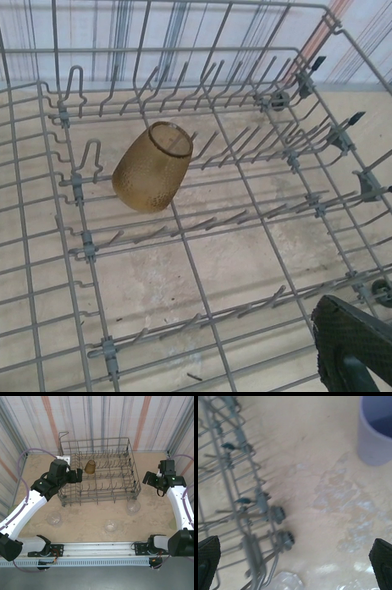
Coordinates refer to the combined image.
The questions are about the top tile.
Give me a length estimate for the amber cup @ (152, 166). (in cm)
9.8
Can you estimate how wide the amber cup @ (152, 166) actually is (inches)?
2.6
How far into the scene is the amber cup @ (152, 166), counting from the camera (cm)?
32.5
